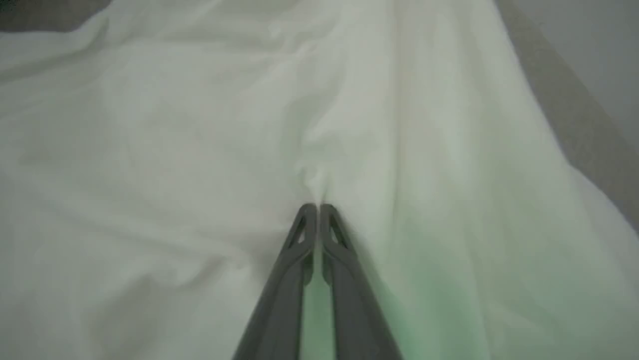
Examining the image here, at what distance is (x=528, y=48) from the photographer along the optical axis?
164 mm

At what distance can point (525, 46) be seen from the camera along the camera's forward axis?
165mm
